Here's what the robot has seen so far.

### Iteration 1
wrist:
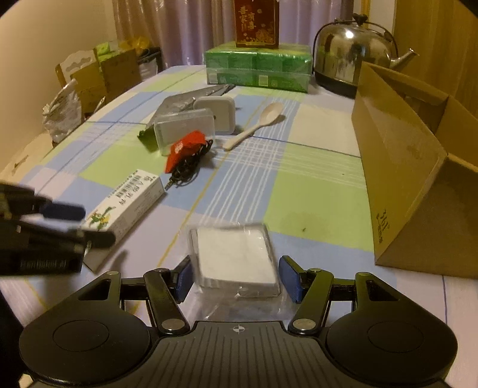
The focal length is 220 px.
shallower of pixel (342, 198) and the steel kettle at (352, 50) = Pixel (342, 198).
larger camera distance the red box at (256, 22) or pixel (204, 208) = The red box at (256, 22).

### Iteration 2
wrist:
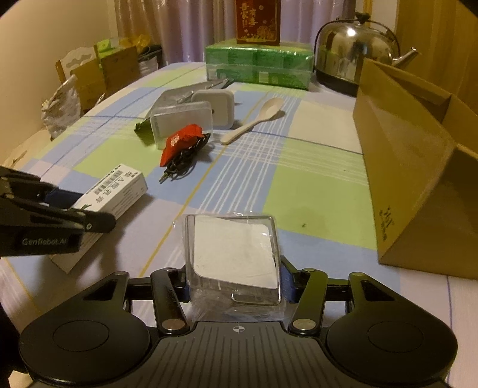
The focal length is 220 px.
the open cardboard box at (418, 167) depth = 5 inches.
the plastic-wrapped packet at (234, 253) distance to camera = 5 inches.
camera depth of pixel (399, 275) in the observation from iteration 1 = 7 inches.
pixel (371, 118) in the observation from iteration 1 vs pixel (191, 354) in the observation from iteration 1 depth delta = 8 inches.
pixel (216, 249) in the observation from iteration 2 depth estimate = 5 inches.
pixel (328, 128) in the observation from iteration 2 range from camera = 13 inches.
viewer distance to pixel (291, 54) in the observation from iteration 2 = 16 inches.
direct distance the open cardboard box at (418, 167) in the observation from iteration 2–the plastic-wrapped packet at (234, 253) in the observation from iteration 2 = 6 inches.
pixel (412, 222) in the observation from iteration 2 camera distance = 5 inches.
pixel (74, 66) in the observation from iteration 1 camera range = 37 inches.
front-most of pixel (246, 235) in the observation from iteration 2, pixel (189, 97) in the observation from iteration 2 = Pixel (246, 235) in the observation from iteration 2.
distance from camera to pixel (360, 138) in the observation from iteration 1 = 12 inches.
